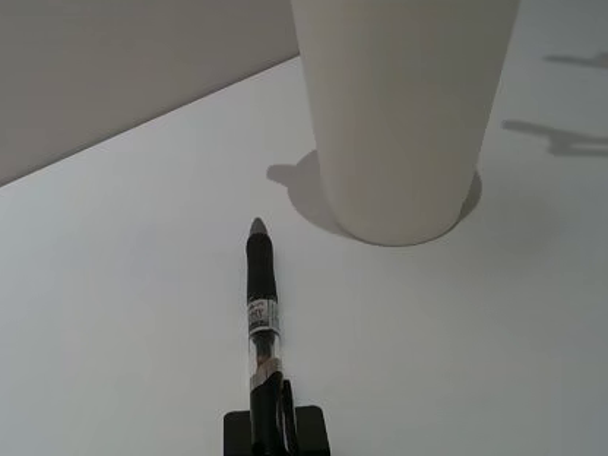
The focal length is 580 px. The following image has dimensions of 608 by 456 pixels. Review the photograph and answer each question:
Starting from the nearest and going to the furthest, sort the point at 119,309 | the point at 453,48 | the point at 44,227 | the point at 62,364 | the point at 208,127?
the point at 453,48 → the point at 62,364 → the point at 119,309 → the point at 44,227 → the point at 208,127

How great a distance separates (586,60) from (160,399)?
0.338 meters

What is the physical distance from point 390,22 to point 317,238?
0.353 feet

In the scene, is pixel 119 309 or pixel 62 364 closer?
pixel 62 364

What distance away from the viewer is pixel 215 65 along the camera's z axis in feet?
1.226

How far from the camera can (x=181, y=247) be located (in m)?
0.261

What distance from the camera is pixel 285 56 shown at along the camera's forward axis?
16.22 inches

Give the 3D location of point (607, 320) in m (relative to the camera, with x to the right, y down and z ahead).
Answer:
(0.109, 0.034, 0.217)

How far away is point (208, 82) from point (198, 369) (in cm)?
22.4

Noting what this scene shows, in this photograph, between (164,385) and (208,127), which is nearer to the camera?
(164,385)

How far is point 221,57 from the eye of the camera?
0.374 metres

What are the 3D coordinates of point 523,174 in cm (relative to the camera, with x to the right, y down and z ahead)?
(10.6, -2.6, 28.9)

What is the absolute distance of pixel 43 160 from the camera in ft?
1.043

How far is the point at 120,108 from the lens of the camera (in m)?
0.339

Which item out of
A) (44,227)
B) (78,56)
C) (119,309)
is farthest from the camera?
(78,56)

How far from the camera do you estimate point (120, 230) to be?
0.271 metres

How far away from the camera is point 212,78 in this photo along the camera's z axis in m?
0.377

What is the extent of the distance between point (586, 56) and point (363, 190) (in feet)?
0.774

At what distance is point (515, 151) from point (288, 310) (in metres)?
0.155

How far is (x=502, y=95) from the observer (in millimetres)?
352

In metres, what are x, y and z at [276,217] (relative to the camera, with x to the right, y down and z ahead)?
(-0.013, -0.005, 0.275)

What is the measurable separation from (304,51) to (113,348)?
0.441 ft

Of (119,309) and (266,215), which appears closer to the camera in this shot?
(119,309)
